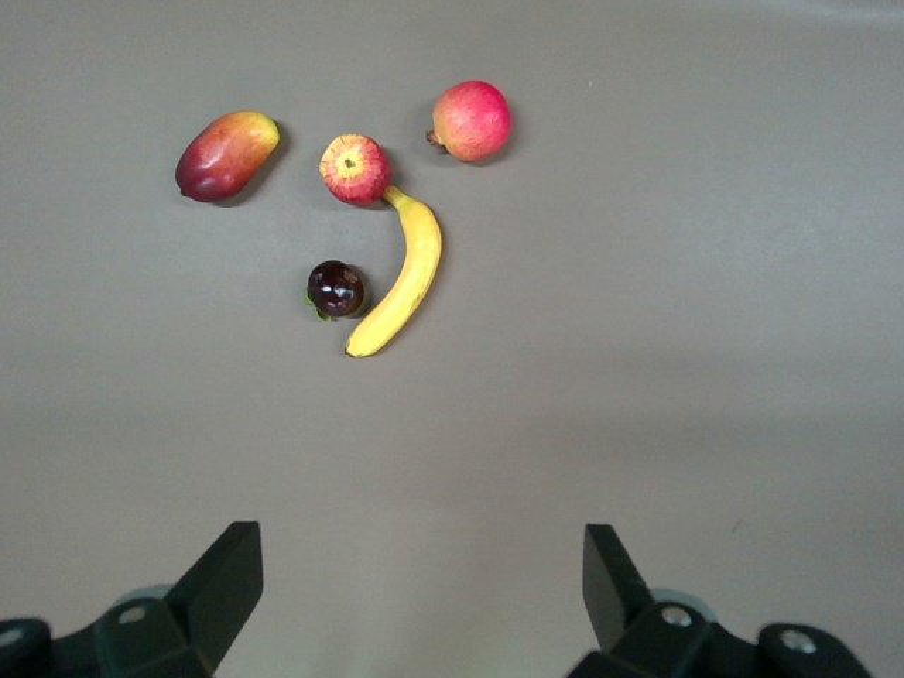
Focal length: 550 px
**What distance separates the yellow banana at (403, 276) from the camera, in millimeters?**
582 mm

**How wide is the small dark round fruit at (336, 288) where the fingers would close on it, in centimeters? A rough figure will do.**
6 cm

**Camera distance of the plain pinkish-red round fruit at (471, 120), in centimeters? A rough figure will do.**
53 cm

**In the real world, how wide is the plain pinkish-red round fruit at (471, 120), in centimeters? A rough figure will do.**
8 cm

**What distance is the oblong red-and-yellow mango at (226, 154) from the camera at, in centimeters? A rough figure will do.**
56 cm

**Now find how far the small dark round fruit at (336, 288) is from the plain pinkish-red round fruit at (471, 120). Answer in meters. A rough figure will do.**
0.22 m

